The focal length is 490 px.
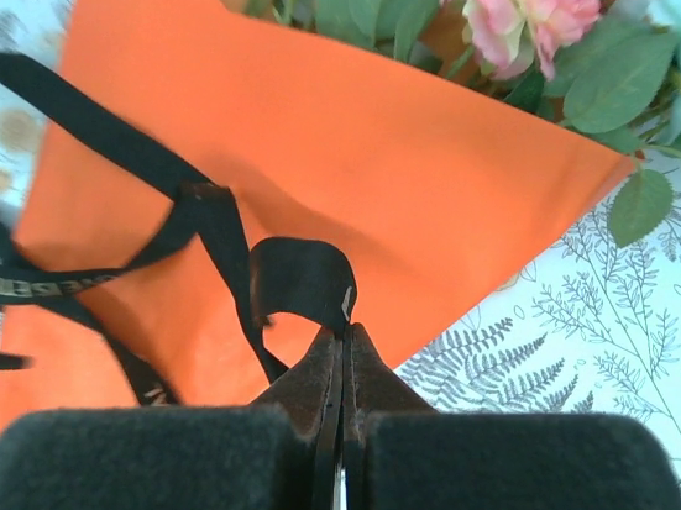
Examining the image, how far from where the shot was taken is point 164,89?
284mm

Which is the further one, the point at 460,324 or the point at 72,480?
the point at 460,324

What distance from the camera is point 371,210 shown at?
0.844 ft

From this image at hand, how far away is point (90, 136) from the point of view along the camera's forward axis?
0.973ft

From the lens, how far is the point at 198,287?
281mm

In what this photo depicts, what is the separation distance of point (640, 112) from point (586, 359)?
14.1 centimetres

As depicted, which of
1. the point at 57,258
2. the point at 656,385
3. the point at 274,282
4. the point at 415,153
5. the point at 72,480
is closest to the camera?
the point at 72,480

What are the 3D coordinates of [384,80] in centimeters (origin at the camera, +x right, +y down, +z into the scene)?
(2.2, -8.5, 23.9)

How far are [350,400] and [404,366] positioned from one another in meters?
0.224

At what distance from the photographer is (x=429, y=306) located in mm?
268

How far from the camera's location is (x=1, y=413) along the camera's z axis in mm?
321

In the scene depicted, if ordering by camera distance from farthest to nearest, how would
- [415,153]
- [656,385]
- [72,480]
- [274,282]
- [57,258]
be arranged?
[57,258]
[656,385]
[415,153]
[274,282]
[72,480]

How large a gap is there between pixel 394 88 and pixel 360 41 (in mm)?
39

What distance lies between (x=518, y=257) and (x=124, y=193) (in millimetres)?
233

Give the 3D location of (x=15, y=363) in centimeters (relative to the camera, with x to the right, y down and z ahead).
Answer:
(-14.9, 5.0, 22.3)

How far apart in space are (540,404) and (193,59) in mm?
285

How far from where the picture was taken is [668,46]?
0.702 feet

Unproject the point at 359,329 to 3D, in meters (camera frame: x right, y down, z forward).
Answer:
(0.005, 0.020, 0.132)

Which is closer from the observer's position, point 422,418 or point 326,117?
point 422,418

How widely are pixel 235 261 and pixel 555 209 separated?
170 millimetres

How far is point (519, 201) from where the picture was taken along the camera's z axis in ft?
0.816

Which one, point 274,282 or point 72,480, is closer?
point 72,480

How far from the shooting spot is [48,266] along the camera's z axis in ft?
1.023
